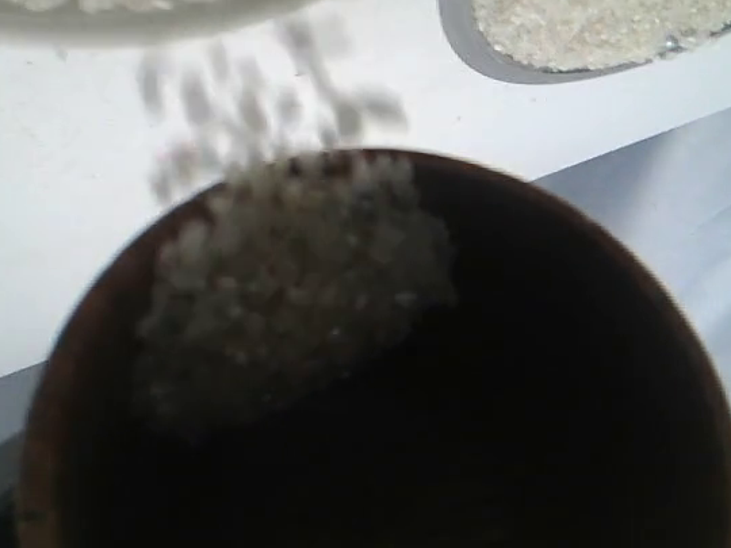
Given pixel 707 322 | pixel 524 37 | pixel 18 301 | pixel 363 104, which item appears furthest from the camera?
pixel 707 322

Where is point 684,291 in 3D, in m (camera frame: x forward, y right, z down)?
(0.766, 0.359, 0.020)

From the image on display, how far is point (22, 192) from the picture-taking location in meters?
0.301

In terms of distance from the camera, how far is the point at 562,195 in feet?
2.510

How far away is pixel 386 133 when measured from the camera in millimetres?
375

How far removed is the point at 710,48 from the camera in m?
0.432

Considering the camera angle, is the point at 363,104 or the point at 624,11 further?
the point at 363,104

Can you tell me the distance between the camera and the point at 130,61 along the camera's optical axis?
0.234 metres

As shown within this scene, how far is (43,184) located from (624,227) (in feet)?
2.092

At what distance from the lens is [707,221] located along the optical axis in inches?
30.24

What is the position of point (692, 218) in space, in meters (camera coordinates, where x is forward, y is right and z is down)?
(0.767, 0.369, -0.063)

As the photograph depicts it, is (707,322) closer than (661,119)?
No

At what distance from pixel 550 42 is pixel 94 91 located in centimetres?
16.3

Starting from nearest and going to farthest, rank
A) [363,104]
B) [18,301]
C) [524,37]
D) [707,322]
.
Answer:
[524,37] → [363,104] → [18,301] → [707,322]

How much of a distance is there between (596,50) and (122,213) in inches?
9.80

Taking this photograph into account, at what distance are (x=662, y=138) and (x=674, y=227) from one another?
0.335 ft

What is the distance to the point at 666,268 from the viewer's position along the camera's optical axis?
766 millimetres

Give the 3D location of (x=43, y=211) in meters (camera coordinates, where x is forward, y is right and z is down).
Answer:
(0.326, -0.158, -0.031)

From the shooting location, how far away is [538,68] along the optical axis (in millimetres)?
237

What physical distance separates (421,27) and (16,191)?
0.630ft

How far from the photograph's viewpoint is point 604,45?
0.797ft

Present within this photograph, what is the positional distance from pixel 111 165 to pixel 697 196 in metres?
0.677

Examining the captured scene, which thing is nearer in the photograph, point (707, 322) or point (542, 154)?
point (542, 154)
